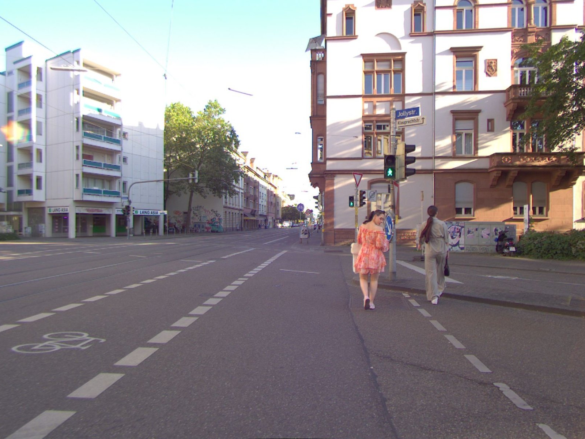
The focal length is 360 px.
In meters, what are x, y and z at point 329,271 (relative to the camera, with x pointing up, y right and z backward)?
(-1.46, 1.07, -10.40)

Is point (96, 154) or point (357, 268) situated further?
point (96, 154)

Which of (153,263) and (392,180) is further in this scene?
(153,263)

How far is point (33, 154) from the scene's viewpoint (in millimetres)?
37647

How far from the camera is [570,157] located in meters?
18.5

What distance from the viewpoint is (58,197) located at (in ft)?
122

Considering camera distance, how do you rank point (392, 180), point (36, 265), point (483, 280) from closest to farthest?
point (392, 180) → point (483, 280) → point (36, 265)

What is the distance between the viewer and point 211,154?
51.6 m

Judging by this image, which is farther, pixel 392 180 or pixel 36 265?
pixel 36 265

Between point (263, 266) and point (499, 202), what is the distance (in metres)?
18.6

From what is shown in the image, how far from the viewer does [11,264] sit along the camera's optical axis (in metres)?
11.9

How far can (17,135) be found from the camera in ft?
128

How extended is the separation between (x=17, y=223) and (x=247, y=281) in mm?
44554

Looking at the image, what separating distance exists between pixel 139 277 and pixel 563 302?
29.7 feet

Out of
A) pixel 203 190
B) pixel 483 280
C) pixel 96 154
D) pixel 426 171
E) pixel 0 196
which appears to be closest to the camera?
pixel 483 280

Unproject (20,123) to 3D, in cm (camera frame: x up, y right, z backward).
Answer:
(1003, -2977, -3950)

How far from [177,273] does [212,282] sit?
5.86ft

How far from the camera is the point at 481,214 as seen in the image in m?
23.3

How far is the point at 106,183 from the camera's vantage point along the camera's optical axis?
4059cm

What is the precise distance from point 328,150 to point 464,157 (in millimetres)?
8751

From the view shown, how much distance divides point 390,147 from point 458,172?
56.0ft

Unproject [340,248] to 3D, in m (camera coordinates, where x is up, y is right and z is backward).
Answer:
(-1.57, 2.63, -19.89)

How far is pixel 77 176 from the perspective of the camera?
3604cm
